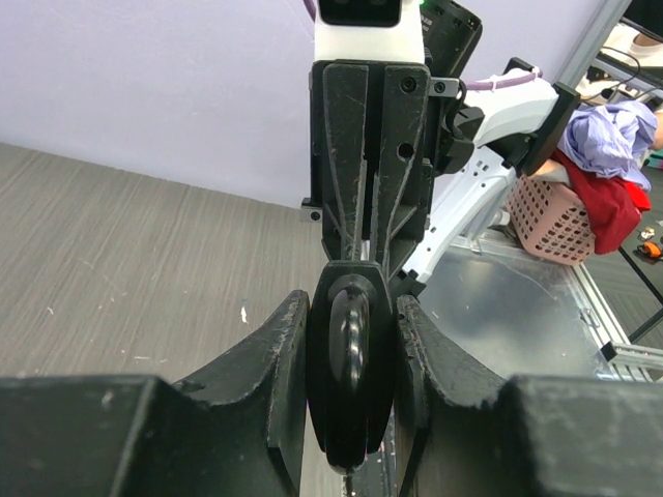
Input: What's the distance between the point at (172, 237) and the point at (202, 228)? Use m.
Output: 0.055 m.
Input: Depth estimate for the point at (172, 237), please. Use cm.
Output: 74.9 cm.
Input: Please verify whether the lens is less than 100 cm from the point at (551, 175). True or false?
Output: True.
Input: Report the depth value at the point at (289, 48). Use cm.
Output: 72.0 cm.
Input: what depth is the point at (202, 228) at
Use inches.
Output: 30.8 in.
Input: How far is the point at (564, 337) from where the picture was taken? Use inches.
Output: 32.2 in.
